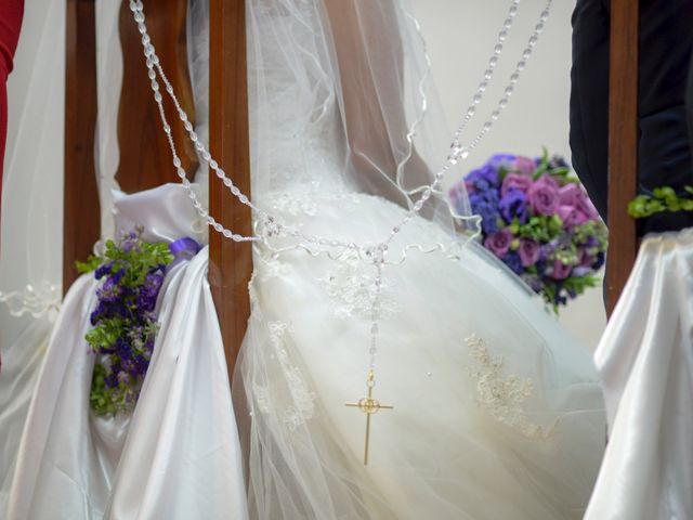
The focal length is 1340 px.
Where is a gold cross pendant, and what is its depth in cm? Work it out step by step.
Location: (368, 410)
Edge pixels: (365, 465), (371, 371)
Size in pixels = sqrt((371 - 365)**2 + (465 - 371)**2) = 94 px
Actual size ~ 13.2 cm
Depth = focal length * actual size / size in pixels = 1340 * 13.2 / 94 = 188.2 cm
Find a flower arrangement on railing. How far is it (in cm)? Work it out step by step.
Location: (125, 317)
Edge pixels: (112, 413), (138, 229)
Size in pixels = sqrt((138 - 112)**2 + (413 - 229)**2) = 186 px
Actual size ~ 28.6 cm
Depth = focal length * actual size / size in pixels = 1340 * 28.6 / 186 = 206.0 cm
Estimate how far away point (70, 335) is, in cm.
213.7
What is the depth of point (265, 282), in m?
1.99
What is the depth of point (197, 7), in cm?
219.9
